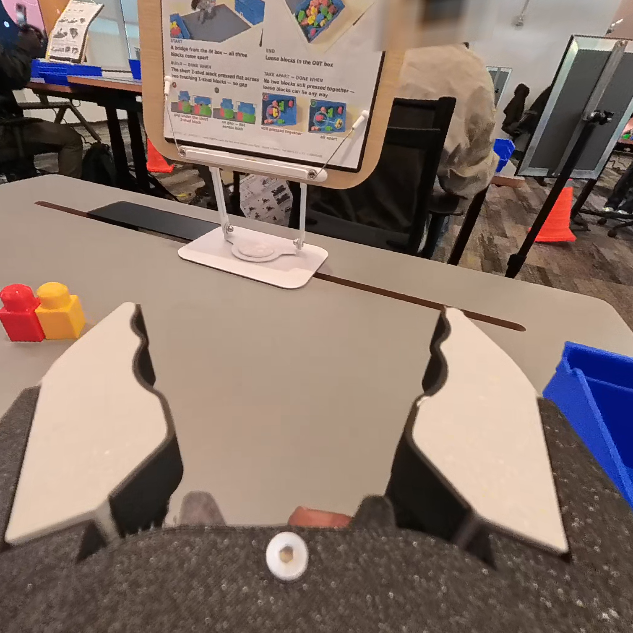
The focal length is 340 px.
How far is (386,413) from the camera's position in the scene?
335 millimetres

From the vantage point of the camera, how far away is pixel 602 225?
3731 millimetres

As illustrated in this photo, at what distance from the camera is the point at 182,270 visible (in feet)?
1.667

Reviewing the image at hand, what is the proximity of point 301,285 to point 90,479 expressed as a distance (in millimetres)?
459

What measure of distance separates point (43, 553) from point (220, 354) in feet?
1.074

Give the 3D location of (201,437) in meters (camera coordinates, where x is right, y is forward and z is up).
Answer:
(-0.100, 0.283, -0.106)

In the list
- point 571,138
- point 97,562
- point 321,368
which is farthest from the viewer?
point 571,138

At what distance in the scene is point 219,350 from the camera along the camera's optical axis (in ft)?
1.227

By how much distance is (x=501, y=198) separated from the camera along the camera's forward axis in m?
4.142

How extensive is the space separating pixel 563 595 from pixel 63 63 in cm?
327.0

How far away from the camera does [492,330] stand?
48.3cm

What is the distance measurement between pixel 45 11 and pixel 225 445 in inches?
212.84

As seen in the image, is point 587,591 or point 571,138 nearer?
point 587,591

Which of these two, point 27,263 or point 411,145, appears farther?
point 411,145

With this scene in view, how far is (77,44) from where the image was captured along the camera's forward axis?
2190mm

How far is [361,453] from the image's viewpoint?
0.294 m

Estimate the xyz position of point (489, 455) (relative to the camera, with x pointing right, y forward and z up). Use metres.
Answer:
(0.035, 0.071, -0.028)
